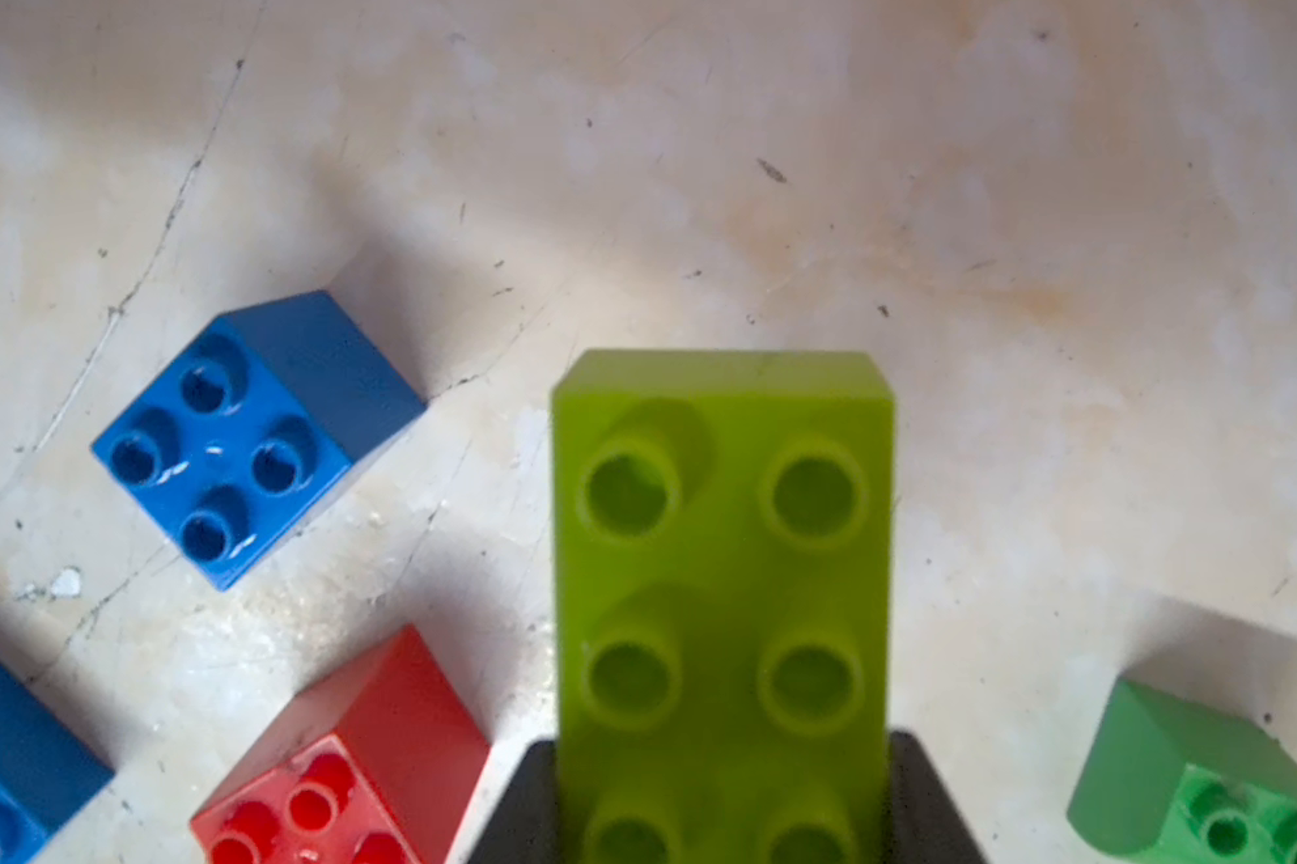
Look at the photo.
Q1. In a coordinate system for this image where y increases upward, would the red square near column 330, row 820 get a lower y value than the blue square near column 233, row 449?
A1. yes

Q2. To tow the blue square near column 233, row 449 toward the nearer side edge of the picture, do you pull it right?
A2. no

